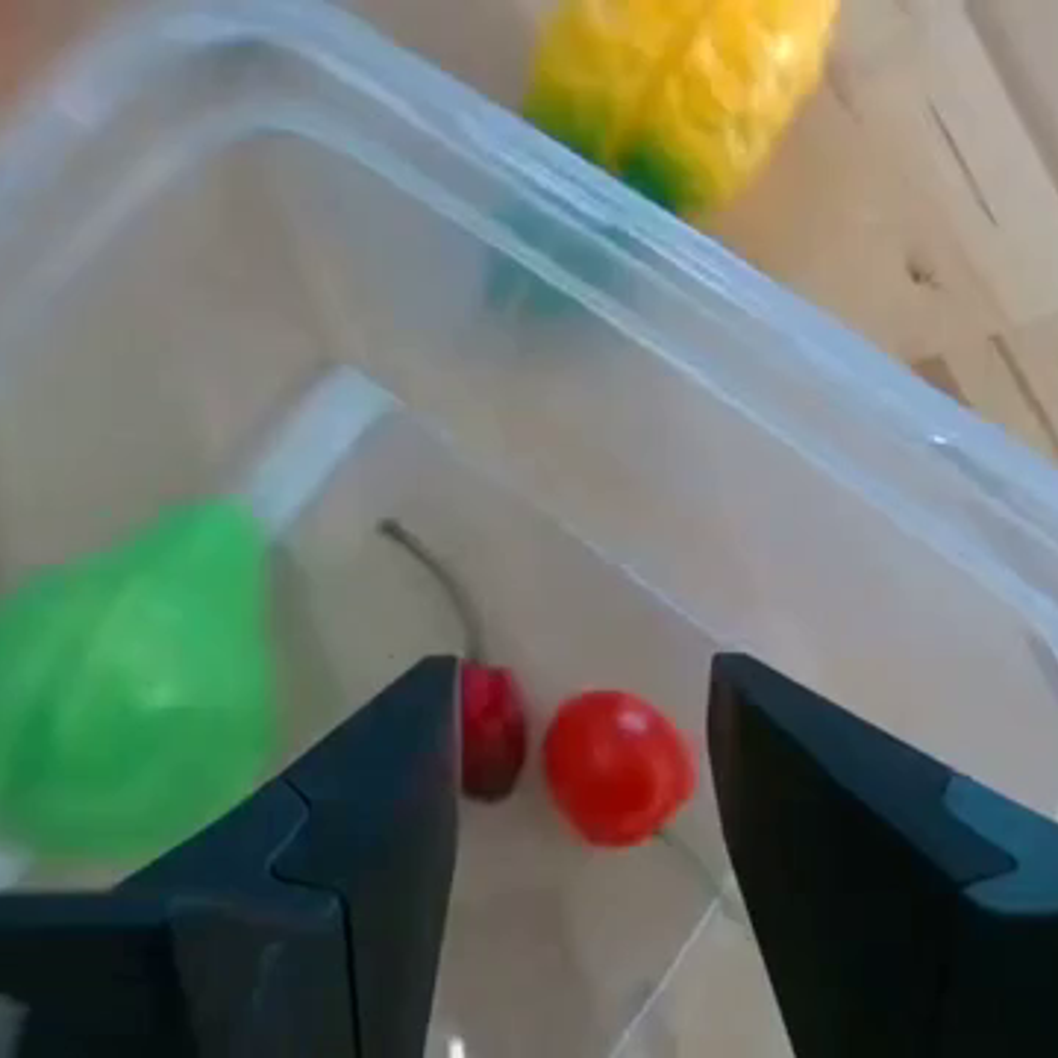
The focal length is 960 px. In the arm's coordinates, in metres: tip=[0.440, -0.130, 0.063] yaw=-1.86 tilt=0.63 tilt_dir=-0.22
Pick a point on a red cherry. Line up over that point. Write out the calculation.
Red cherry: pixel (621, 768)
Where the gripper would land: (576, 728)
Offset right in the image ≈ 0.008 m
Offset up in the image ≈ -0.007 m
Image right, in the arm's axes = (cos(yaw), sin(yaw)) = (cos(-1.86), sin(-1.86)) = (-0.285, -0.958)
Image up, in the arm's axes = (-sin(yaw), cos(yaw)) = (0.958, -0.285)
Move = offset right · image right + offset up · image up = 0.008 · (-0.285, -0.958) + (-0.007) · (0.958, -0.285) = (-0.009, -0.006) m
Target = tip + move = (0.440, -0.130) + (-0.009, -0.006) = (0.431, -0.136) m
Length of the move = √((-0.009)² + (-0.006)²) = 0.011 m
Lined up to begin with (within 0.02 m)? 0.011 < 0.02, so yes
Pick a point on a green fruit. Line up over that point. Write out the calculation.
Green fruit: pixel (98, 736)
Where the gripper would land: (576, 728)
Offset right in the image ≈ -0.070 m
Offset up in the image ≈ -0.003 m
Image right, in the arm's axes = (cos(yaw), sin(yaw)) = (cos(-1.86), sin(-1.86)) = (-0.285, -0.958)
Image up, in the arm's axes = (-sin(yaw), cos(yaw)) = (0.958, -0.285)
Move = offset right · image right + offset up · image up = -0.070 · (-0.285, -0.958) + (-0.003) · (0.958, -0.285) = (0.017, 0.068) m
Target = tip + move = (0.440, -0.130) + (0.017, 0.068) = (0.457, -0.062) m
Length of the move = √(0.017² + 0.068²) = 0.070 m
Lined up to begin with (within 0.02 m)? 0.070 ≥ 0.02, so no
